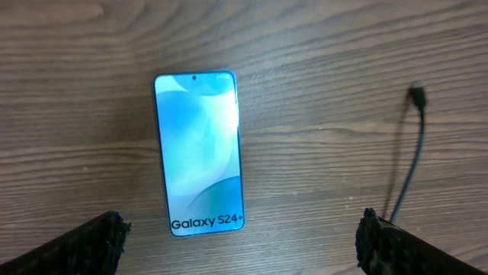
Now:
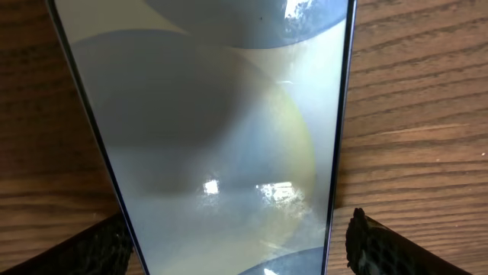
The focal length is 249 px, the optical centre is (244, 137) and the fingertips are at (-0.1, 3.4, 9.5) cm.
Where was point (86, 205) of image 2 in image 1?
[149, 154]
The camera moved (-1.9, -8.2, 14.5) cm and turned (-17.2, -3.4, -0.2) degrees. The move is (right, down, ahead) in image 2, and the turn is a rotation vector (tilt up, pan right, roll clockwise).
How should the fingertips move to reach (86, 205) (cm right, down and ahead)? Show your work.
Same point in image 1: (149, 154)
Lens distortion: small
With the camera's turn undone = (149, 154) rotated by (17.2, 3.4, 0.2) degrees = (164, 78)
Shift in y = 78 - 205 = -127 px
Pixels from centre = 78 - 137 = -59 px
Depth = (focal length * move down - pixels from centre * move ahead) / shift = (249 * (-8.2) - (-59) * 14.5) / (-127) = (-2041.8 - (-855.5)) / (-127) = -1186.3 / (-127) = 9.3 cm
Right of the camera = (x - centre x) * depth / focal length = (86 - 244) * 9.3 / 249 = -5.9 cm
Down from the camera = (y - centre y) * depth / focal length = (205 - 137) * 9.3 / 249 = 2.5 cm
From the fingertips = (right, down, depth) - fingertips = (-5.9, 2.5, 9.3) - (-0.1, 3.4, 9.5) = (-5.8, -0.9, -0.2) cm
Between the fingers? no
